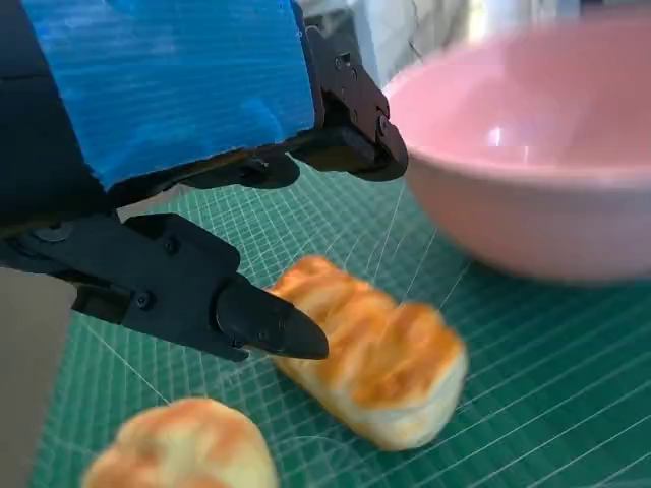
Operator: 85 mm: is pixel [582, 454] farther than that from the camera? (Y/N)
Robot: Y
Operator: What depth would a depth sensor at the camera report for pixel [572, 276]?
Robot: It's 181 mm away.
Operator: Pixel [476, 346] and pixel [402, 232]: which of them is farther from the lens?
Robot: Pixel [402, 232], it's more distant.
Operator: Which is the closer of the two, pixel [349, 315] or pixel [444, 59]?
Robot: Pixel [349, 315], it seems.
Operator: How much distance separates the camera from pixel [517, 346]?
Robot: It's about 196 mm away.
